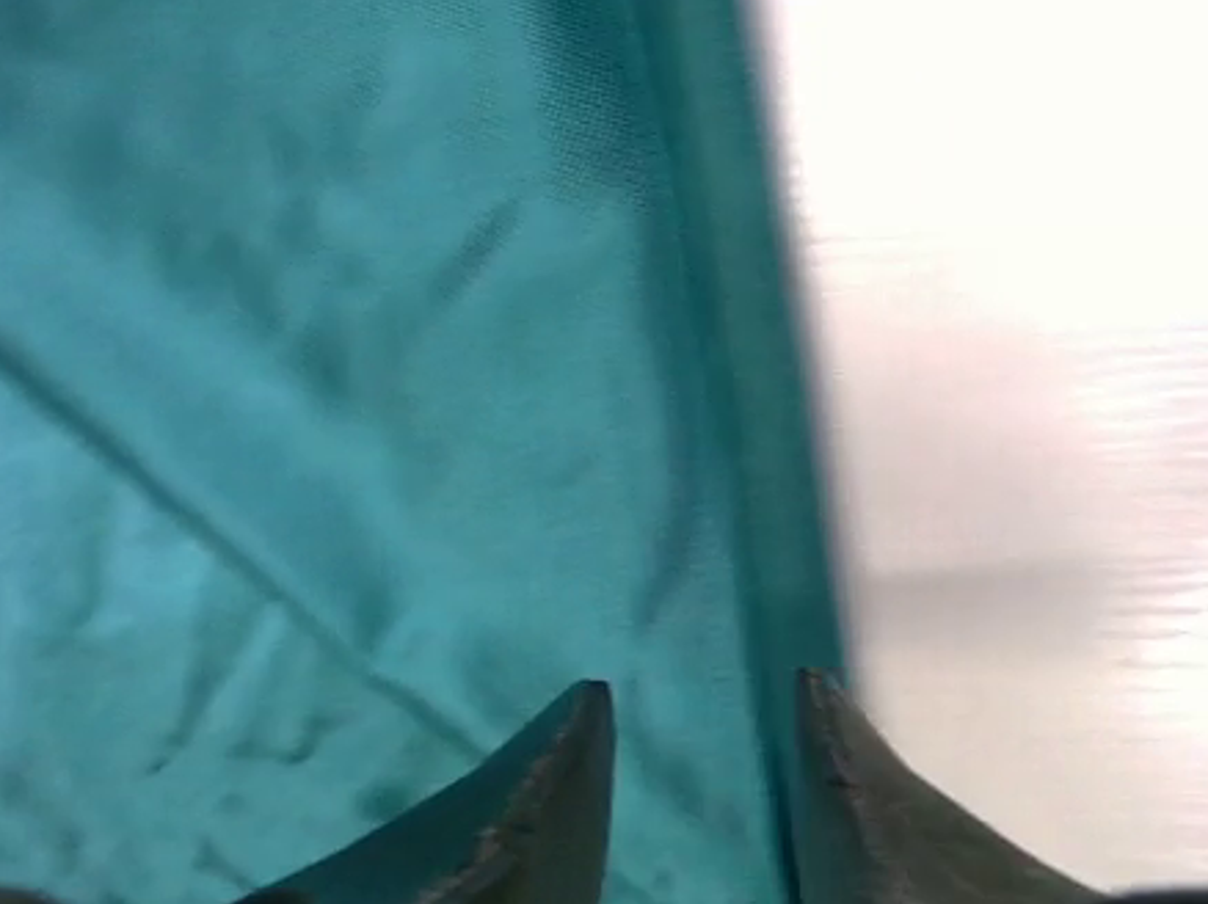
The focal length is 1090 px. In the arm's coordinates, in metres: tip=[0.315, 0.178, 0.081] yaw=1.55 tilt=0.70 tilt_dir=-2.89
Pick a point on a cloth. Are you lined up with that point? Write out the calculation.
Cloth: pixel (326, 370)
Where the gripper would land, going straight down: (771, 618)
Gap right in the picture ≈ -0.085 m
Gap up in the picture ≈ 0.044 m
Picture right, in the arm's axes = (cos(yaw), sin(yaw)) = (cos(1.55), sin(1.55)) = (0.021, 1.000)
Picture up, in the arm's axes = (-sin(yaw), cos(yaw)) = (-1.000, 0.021)
Move = gap right × picture right + gap up × picture up = -0.085 × (0.021, 1.000) + 0.044 × (-1.000, 0.021) = (-0.046, -0.084) m
New position = tip + move = (0.315, 0.178) + (-0.046, -0.084) = (0.269, 0.094) m
Length of the move = √((-0.046)² + (-0.084)²) = 0.096 m
Lined up (within 0.02 m)? 0.096 ≥ 0.02, so no
